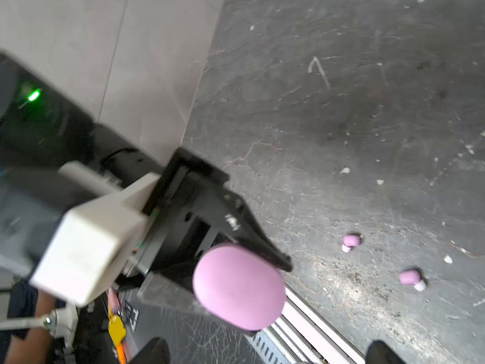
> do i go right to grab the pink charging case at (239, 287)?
no
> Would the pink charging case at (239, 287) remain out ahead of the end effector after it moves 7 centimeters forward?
no
